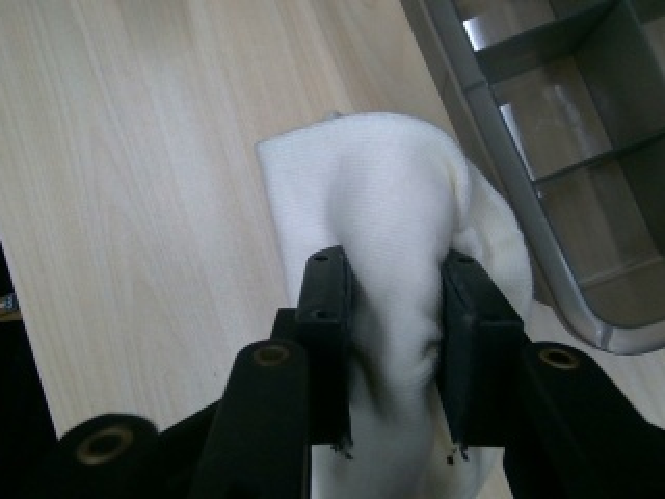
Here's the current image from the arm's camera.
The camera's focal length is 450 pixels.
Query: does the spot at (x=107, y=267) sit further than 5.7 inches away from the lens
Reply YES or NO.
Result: YES
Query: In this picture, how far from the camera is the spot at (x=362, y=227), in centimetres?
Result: 9.2 centimetres
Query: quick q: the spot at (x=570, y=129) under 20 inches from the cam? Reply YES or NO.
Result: YES
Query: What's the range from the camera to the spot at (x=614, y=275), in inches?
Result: 8.6 inches
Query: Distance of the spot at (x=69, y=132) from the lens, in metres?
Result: 0.254 metres
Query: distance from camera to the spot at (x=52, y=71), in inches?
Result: 10.1 inches
